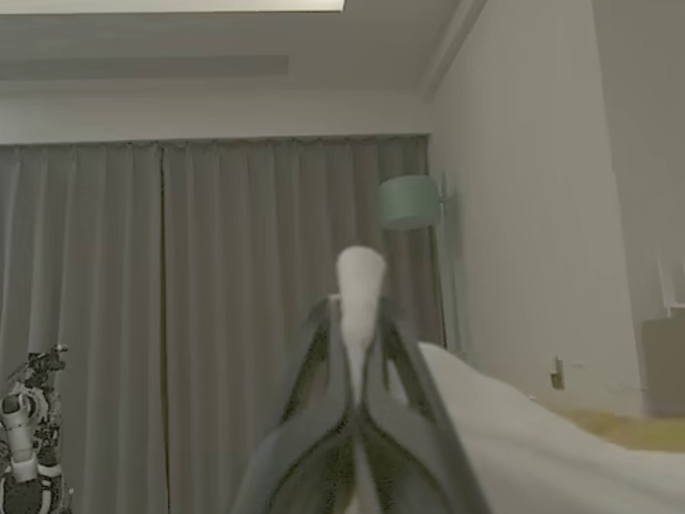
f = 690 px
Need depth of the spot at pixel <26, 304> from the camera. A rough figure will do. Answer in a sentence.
The distance between the lens and the spot at pixel <26, 304> is 11 ft.
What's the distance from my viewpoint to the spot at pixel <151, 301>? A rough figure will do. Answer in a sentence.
The spot at pixel <151, 301> lies at roughly 11 ft from the camera.
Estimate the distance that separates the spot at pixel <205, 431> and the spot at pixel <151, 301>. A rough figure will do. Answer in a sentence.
The 3D distance between the spot at pixel <205, 431> and the spot at pixel <151, 301> comes to 2 ft.
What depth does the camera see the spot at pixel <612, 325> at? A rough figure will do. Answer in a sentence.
The spot at pixel <612, 325> sits 6 ft from the camera.
